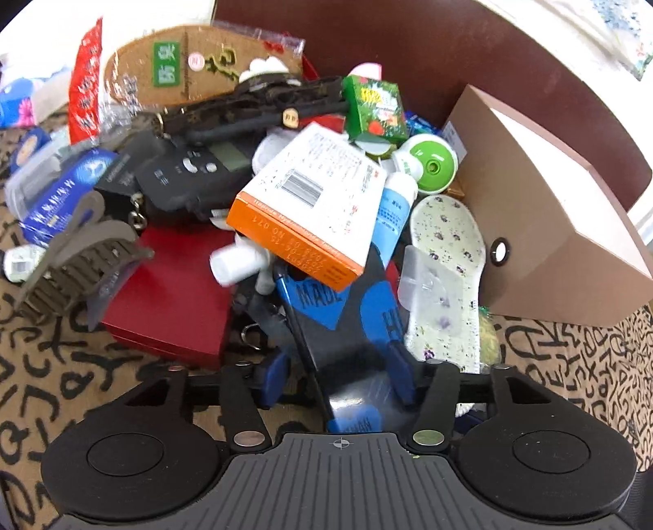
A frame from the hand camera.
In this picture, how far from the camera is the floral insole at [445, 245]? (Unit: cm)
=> 23.9
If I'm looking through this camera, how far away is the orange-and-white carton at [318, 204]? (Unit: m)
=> 0.152
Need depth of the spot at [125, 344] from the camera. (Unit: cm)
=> 14.1
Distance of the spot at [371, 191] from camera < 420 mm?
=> yep
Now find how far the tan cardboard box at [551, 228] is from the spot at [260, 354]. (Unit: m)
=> 0.219
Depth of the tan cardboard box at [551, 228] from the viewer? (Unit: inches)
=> 7.2
